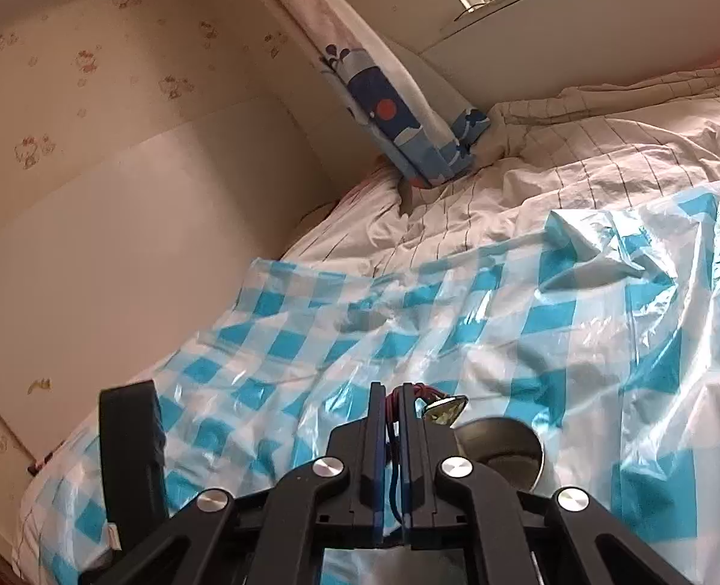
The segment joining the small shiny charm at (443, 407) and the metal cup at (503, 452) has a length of 13.8 cm.
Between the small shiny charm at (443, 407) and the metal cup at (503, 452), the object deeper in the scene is the metal cup.
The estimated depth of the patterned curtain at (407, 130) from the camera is 88.3 cm.
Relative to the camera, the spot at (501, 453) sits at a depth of 23.9 cm.
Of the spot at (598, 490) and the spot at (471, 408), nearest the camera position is the spot at (598, 490).
